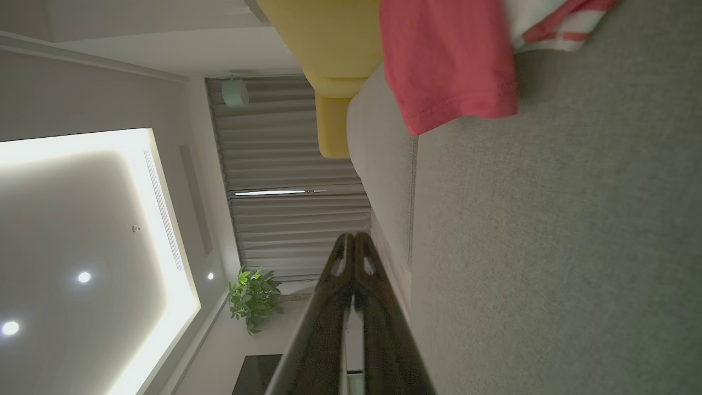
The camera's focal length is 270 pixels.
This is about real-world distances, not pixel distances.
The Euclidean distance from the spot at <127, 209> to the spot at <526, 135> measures 3.192 meters.
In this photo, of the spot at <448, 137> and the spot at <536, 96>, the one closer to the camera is the spot at <536, 96>.
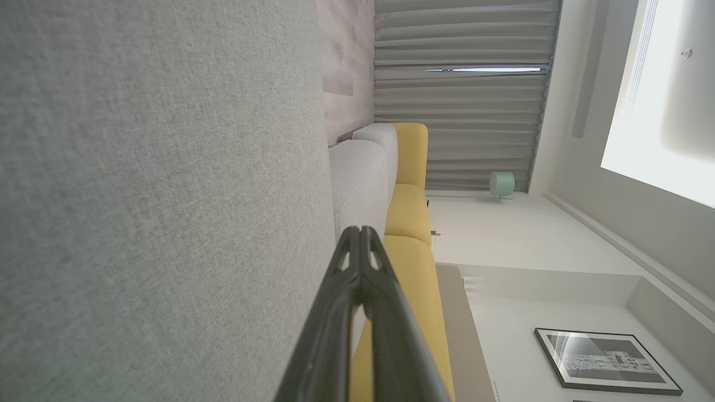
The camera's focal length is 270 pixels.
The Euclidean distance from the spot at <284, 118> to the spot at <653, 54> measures 3.317 meters.
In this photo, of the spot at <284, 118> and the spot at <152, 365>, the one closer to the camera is the spot at <152, 365>.
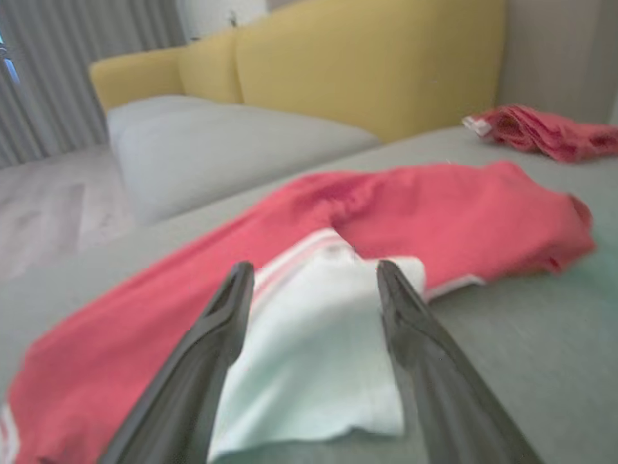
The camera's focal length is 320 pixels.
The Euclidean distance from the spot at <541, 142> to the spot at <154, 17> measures 3.563 meters.
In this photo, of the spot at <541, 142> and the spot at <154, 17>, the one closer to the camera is the spot at <541, 142>.
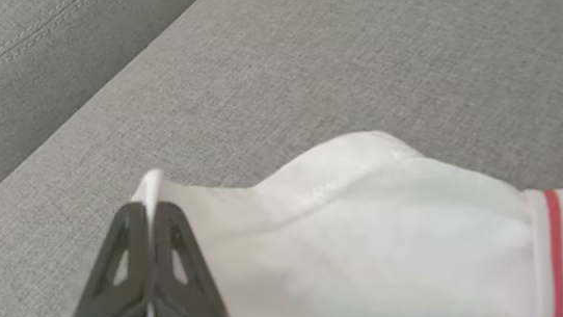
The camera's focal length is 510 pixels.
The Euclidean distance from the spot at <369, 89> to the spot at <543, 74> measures 0.061 meters.
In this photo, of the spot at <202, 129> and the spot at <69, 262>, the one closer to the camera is the spot at <69, 262>.
